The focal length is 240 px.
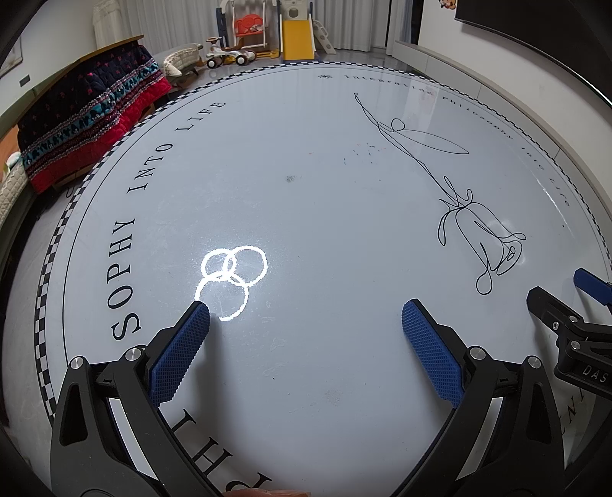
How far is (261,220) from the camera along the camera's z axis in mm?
147

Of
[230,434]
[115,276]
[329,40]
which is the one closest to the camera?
[230,434]

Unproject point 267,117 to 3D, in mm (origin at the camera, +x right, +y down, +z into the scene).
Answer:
(-44, -138, 231)

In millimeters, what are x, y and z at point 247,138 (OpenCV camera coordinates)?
(-58, -101, 206)

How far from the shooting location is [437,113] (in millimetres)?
263

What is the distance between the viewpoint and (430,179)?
17.4 centimetres

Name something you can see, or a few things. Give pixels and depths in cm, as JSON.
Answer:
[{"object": "round white mat", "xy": [306, 190], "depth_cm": 16.2}]

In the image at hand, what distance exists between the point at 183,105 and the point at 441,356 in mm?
405

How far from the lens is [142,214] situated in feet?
0.498

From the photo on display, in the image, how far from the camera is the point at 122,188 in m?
0.172

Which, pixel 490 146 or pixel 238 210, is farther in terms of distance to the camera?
pixel 490 146

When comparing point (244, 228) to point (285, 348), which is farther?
point (244, 228)

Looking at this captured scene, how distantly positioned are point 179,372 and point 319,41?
3.243 meters

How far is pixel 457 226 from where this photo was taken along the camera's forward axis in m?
0.146

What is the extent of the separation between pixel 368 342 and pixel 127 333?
134 mm

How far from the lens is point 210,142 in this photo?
205mm

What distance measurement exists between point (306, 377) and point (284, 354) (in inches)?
0.59

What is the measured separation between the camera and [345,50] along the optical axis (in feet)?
8.267
